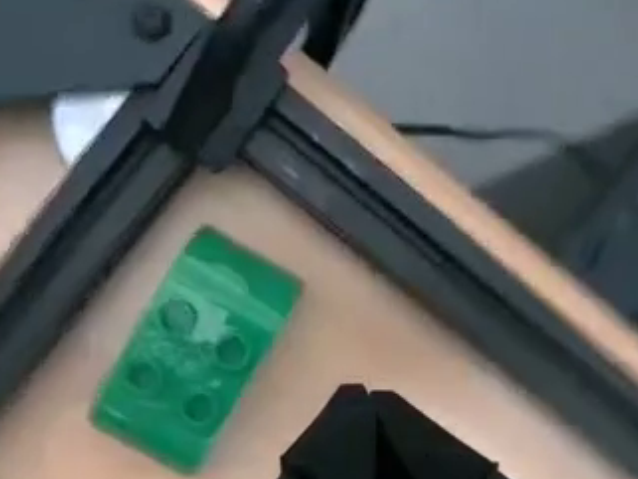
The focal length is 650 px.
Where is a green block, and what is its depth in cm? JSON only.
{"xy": [223, 303], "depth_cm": 16.3}
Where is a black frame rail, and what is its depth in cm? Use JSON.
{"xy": [10, 26], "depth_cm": 15.2}
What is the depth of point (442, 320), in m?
0.182
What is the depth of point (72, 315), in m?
0.173
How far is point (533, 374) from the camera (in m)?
0.173
